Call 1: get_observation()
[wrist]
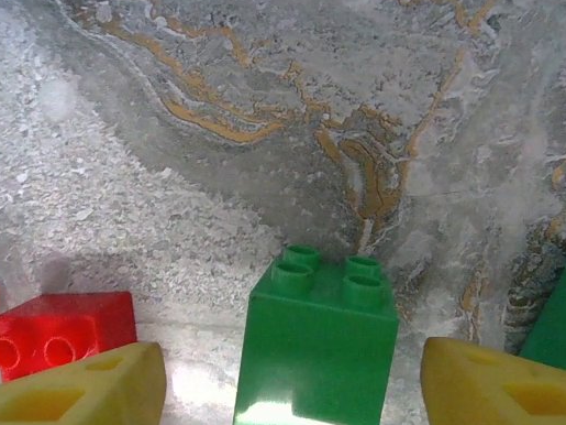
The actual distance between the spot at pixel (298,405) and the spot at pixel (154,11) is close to 4 inches.
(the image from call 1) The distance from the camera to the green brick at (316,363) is 4 inches.
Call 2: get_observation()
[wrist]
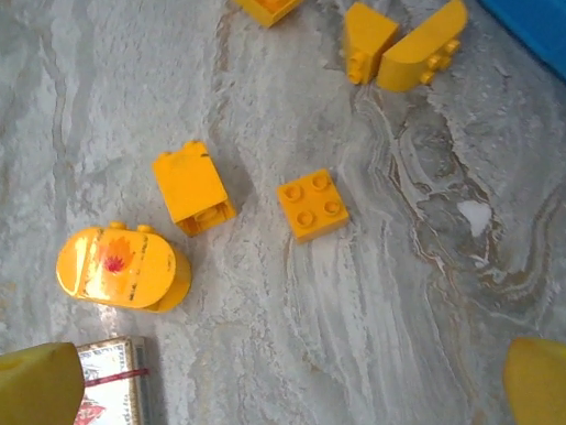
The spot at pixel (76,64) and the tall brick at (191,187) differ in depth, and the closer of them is the tall brick at (191,187).
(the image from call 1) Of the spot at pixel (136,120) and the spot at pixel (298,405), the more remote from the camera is the spot at pixel (136,120).
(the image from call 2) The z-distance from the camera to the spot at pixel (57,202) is 11 inches.
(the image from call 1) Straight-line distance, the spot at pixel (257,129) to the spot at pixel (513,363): 3 inches.
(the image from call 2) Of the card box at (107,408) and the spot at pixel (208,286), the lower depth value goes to the card box at (107,408).
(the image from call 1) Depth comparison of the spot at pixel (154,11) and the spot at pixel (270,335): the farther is the spot at pixel (154,11).
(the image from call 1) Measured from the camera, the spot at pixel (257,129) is 5 inches away.
